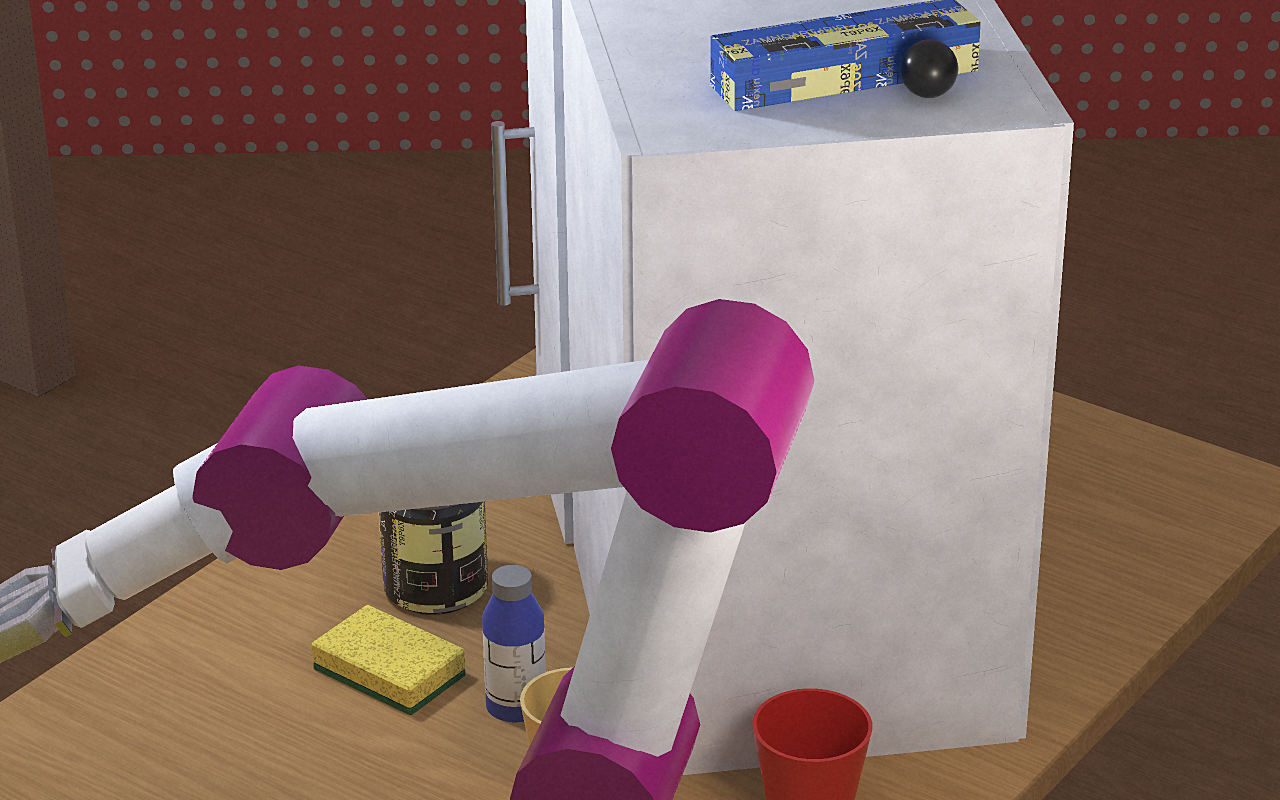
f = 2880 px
The actual distance between the spot at (789, 777) and the bottle at (511, 641) is close to 0.25 m.
The z-distance from the camera to the box at (835, 52) is 1.97 m.
The distance from the camera to the ball at (929, 68) is 1.95 m.
Checking the bottle at (511, 641) against the spot at (277, 346), the farther from the camera turns out to be the spot at (277, 346).
